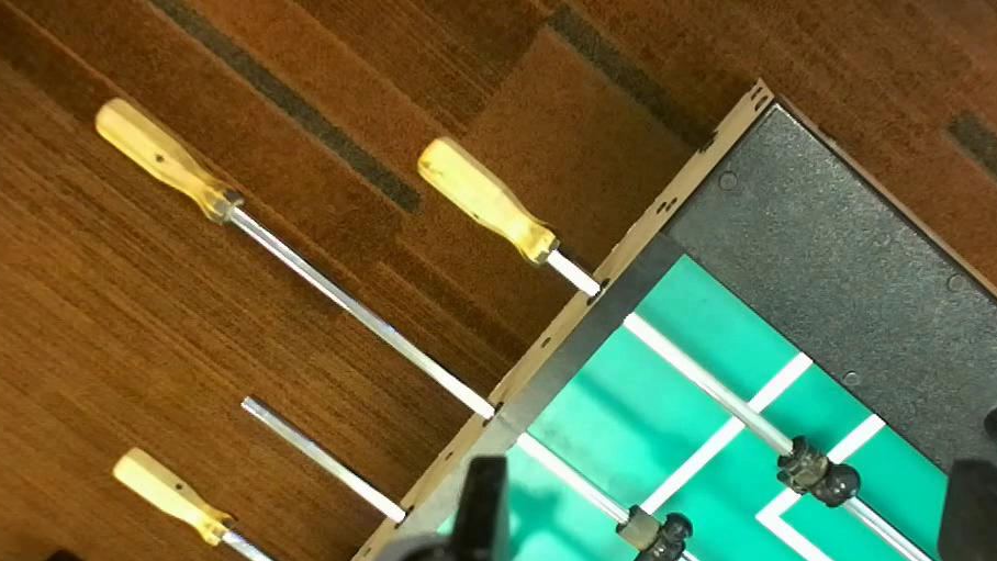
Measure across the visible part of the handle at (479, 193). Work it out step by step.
Real size ≈ 12.3 cm
Opposite edges: (425, 148), (549, 253)
Size in pixels = √((549 − 425)² + (253 − 148)²) = 162 px
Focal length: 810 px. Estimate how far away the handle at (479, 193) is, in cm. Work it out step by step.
Depth = focal length × real size / size in pixels = 810 × 12.3 / 162 = 61.5 cm
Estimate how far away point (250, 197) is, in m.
1.573
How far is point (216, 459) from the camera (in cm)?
184.2
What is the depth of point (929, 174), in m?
1.339
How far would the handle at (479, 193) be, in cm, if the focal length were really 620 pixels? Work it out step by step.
Depth = focal length × real size / size in pixels = 620 × 12.3 / 162 = 47.1 cm
